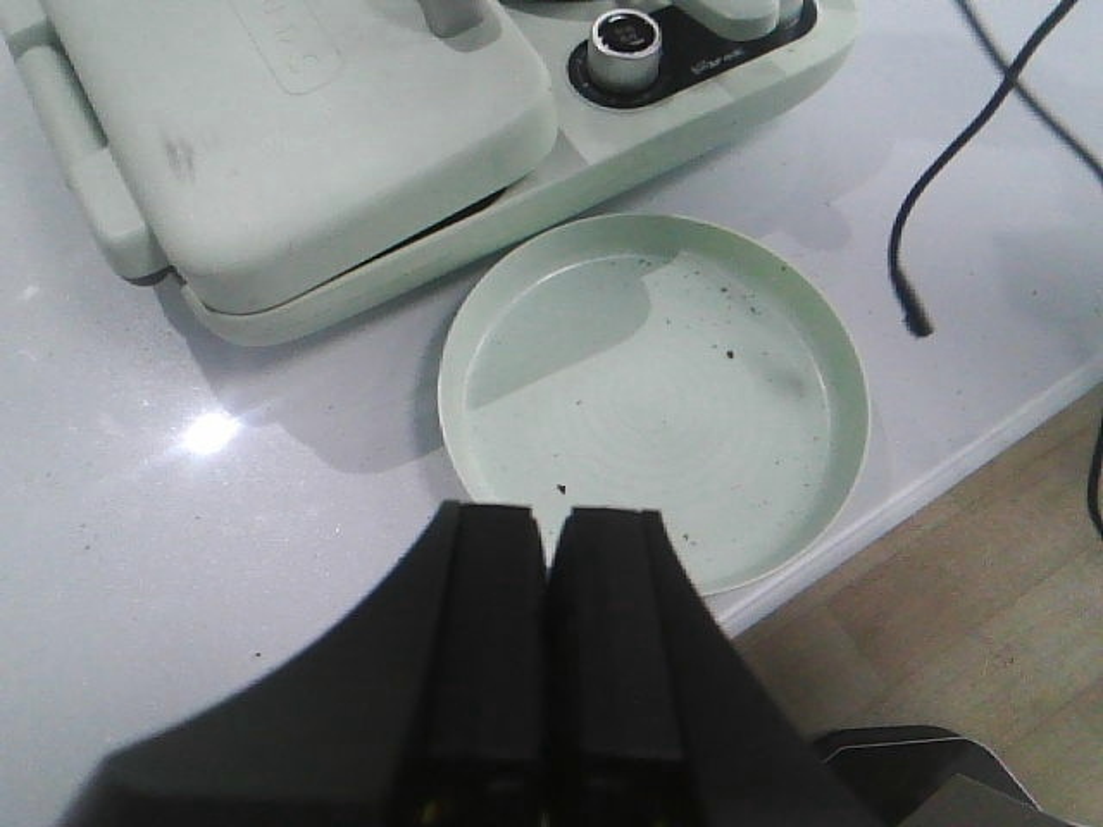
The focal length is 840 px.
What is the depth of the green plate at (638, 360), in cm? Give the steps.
Physical size ≈ 18.4 cm
Opposite edges: (450, 334), (864, 453)
Size in pixels = √((864 - 450)² + (453 - 334)²) = 431 px
Distance = focal length · physical size / size in pixels = 840 · 18.4 / 431 = 35.9 cm
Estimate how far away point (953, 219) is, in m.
0.435
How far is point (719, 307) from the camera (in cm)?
40.1
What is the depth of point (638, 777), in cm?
7.0
